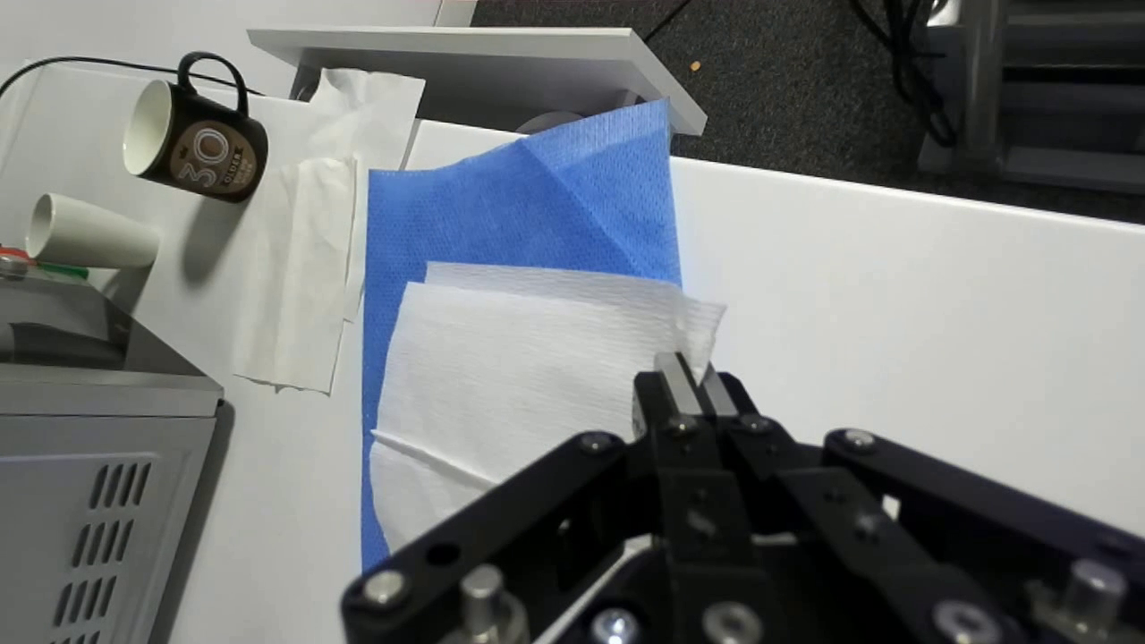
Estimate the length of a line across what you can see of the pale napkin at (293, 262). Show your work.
Actual size ≈ 19.0 cm
Endpoints: (282, 384), (303, 161)
Size in the image = √((303 - 282)² + (384 - 161)²) = 224 px
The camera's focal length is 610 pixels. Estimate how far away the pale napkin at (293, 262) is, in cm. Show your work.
Depth = focal length × actual size / size in the image = 610 × 19.0 / 224 = 51.7 cm
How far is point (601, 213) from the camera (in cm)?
34.8
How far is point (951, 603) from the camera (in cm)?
7.1
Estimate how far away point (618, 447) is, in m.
0.118
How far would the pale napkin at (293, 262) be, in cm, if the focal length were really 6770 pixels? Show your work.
Depth = focal length × actual size / size in the image = 6770 × 19.0 / 224 = 574.2 cm
